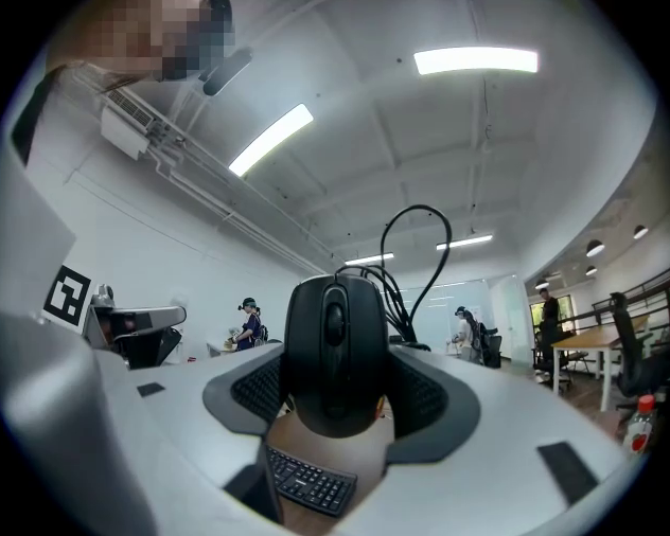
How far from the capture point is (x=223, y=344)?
2261mm

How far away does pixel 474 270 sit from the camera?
10.732 feet

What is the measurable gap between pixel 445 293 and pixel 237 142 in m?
5.293

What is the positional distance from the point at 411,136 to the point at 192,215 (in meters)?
3.798

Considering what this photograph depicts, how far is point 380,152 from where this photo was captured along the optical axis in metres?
2.200

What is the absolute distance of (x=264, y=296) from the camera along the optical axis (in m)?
3.249

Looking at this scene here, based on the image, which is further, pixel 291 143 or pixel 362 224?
pixel 362 224

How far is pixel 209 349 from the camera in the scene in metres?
2.038

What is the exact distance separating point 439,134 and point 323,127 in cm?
174.6

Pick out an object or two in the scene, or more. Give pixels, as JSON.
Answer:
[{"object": "black wired mouse", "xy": [334, 351]}]

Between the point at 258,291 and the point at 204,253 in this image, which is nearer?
the point at 204,253

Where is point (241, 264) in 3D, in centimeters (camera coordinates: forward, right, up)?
(291.2, -185.5, 7.2)

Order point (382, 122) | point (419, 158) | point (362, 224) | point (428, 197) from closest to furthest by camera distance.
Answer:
1. point (382, 122)
2. point (419, 158)
3. point (428, 197)
4. point (362, 224)

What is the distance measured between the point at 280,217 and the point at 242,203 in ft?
2.984

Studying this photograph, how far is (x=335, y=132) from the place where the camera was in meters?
1.953

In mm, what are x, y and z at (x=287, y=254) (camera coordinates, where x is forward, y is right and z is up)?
(3432, -1036, 291)

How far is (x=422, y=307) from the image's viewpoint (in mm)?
3685

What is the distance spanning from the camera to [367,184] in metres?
2.652
